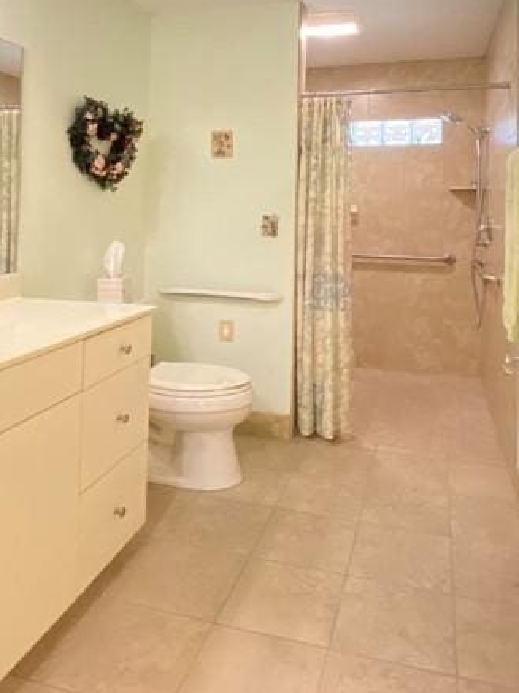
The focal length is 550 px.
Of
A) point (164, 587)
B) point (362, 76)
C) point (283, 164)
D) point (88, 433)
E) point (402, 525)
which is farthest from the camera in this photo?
point (362, 76)

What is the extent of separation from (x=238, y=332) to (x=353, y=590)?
1428 millimetres

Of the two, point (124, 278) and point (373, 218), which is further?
point (373, 218)

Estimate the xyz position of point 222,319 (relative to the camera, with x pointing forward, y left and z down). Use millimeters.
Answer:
(2997, 200, -168)

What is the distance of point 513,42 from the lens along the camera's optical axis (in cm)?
234

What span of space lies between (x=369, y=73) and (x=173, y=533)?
3.37m

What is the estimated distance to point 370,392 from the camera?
3842 millimetres

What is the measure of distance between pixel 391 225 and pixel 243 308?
5.53 feet

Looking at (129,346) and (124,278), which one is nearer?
(129,346)

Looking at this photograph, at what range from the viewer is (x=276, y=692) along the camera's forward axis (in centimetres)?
154

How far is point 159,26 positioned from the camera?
9.12 ft

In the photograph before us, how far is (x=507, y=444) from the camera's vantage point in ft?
8.95

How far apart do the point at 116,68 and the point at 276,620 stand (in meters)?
2.42

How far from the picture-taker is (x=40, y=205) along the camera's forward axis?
2.17m

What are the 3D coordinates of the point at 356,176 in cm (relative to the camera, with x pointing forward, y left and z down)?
(406, -75, -132)

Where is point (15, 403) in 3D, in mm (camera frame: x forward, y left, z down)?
(1284, 557, 118)

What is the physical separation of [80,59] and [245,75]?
87 cm

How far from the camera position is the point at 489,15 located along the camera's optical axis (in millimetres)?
2786

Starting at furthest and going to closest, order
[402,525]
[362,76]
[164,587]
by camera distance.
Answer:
[362,76]
[402,525]
[164,587]

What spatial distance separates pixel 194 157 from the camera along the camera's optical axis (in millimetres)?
2874

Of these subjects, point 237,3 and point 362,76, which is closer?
point 237,3

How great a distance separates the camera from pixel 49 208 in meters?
2.23

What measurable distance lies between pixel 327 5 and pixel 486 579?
2659 mm
